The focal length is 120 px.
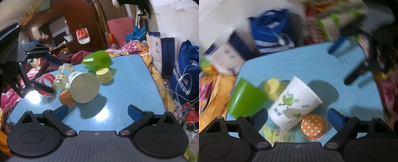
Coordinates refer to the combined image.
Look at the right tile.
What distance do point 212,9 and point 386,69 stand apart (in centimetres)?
92.5

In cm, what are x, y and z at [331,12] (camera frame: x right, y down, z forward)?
(15.3, -31.8, 46.5)

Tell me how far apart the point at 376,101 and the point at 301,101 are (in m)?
0.150

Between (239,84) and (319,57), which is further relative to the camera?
(319,57)

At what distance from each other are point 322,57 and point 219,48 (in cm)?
58.9

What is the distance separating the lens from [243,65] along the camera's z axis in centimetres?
37.1

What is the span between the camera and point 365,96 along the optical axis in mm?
207

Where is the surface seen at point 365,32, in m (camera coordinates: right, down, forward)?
(0.121, -0.090, 0.175)

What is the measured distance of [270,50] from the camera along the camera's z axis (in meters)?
0.655

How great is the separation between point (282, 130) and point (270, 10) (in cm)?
60.2

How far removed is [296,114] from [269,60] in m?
0.218

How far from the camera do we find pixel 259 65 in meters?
0.344

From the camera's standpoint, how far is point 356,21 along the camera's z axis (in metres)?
0.207

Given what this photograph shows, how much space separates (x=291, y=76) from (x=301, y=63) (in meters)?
0.046

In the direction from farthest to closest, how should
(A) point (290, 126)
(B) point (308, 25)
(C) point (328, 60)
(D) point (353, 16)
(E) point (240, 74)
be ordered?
(B) point (308, 25) > (D) point (353, 16) > (E) point (240, 74) > (C) point (328, 60) > (A) point (290, 126)

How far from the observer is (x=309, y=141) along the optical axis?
193 mm

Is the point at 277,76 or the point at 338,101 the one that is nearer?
the point at 338,101

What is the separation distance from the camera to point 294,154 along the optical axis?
2.02 inches

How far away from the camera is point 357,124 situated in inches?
3.38

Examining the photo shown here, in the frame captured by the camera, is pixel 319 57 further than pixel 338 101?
Yes

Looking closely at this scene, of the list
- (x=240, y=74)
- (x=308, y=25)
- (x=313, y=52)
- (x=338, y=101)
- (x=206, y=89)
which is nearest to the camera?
(x=338, y=101)

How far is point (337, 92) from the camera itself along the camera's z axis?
0.753ft

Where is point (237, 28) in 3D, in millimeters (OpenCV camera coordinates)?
(-426, -368, 678)
